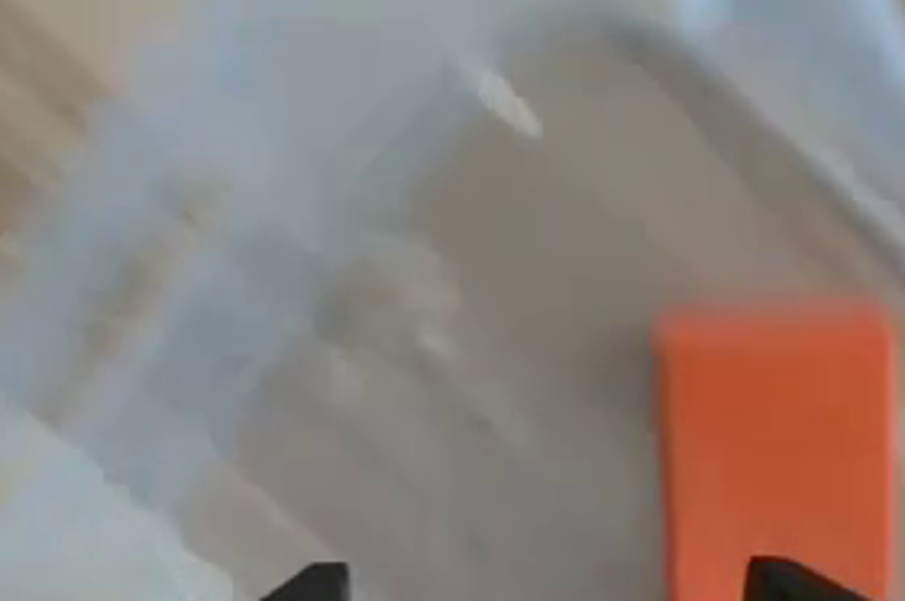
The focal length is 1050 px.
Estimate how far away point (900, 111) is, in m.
0.138
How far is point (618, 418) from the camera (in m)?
0.159
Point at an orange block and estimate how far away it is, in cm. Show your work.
Pixel: (774, 512)
Edge pixels: (663, 527), (895, 516)
Span in pixels = √((895 - 663)² + (527 - 516)²) = 232 px
Actual span ≈ 3.3 cm
Depth = focal length × actual span / span in pixels = 1050 × 3.3 / 232 = 14.9 cm
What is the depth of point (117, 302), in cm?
16.5
